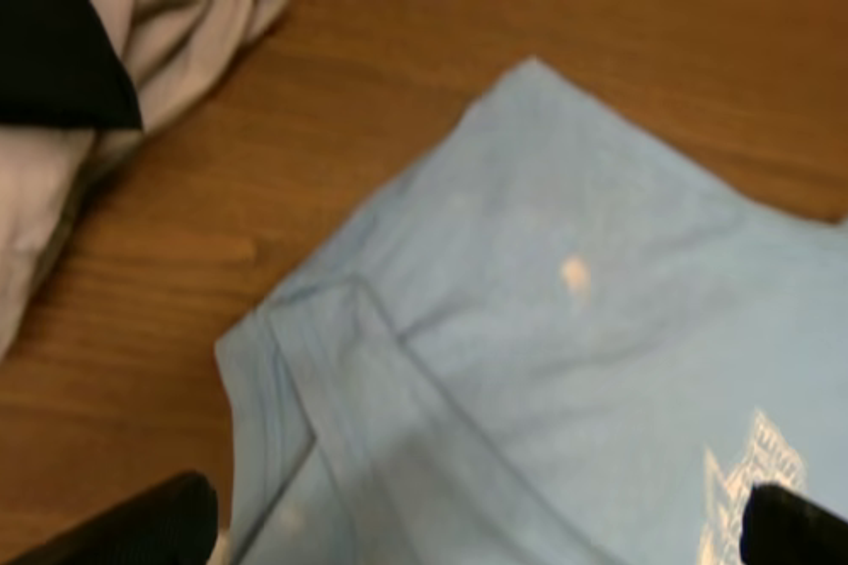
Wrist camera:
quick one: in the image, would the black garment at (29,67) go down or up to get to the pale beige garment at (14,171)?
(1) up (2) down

2

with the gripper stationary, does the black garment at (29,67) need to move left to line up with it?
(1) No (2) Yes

1

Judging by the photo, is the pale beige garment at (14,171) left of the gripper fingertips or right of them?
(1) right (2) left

2

